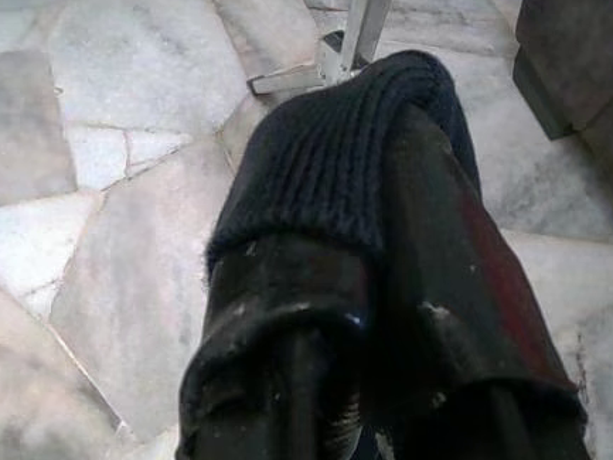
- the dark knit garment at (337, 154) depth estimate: 0.067 m
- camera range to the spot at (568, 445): 0.076 m
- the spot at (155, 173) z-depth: 0.768 m
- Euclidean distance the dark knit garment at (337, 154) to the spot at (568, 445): 0.050 m
